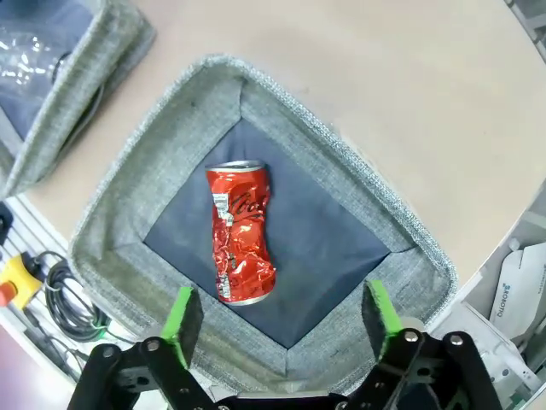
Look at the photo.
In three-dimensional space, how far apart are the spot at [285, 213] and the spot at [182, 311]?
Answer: About 0.187 meters.
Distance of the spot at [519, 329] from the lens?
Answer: 1.317 meters from the camera.
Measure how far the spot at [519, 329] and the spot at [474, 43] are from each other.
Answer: Around 1.870 meters.
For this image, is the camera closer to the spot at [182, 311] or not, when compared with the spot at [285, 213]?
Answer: Yes.
